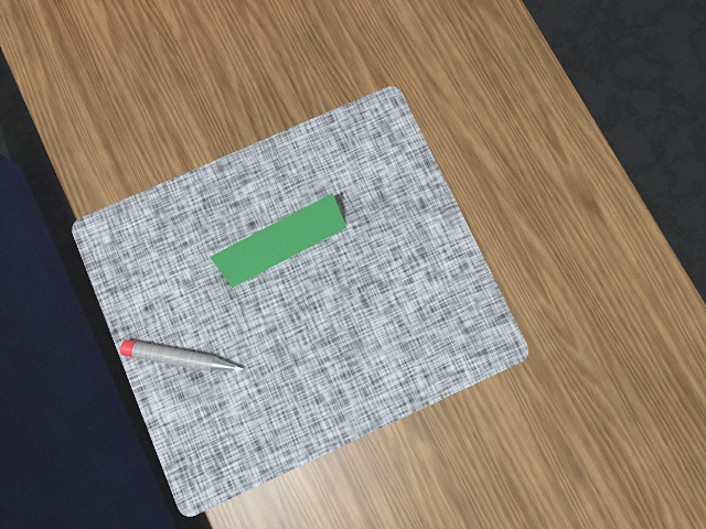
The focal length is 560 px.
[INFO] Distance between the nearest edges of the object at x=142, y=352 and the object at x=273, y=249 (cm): 7.1
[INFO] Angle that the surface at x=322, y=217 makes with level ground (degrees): 56
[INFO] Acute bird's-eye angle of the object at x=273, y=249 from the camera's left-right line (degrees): 28
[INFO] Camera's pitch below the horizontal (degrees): 81
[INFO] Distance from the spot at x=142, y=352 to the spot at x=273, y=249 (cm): 16.2
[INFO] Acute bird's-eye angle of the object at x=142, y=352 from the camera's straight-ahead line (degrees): 79
